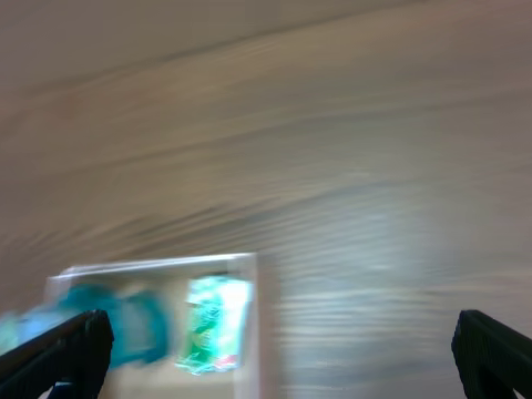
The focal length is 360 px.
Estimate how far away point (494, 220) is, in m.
0.379
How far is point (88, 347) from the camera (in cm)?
8.5
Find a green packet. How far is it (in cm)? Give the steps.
Position in the image: (220, 293)
Endpoints: (206, 371), (222, 276)
Span in pixels = √((222 - 206)² + (371 - 276)²) = 96 px
Actual span ≈ 10.1 cm
Depth = focal length × actual span / span in pixels = 360 × 10.1 / 96 = 37.9 cm
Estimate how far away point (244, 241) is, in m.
0.430
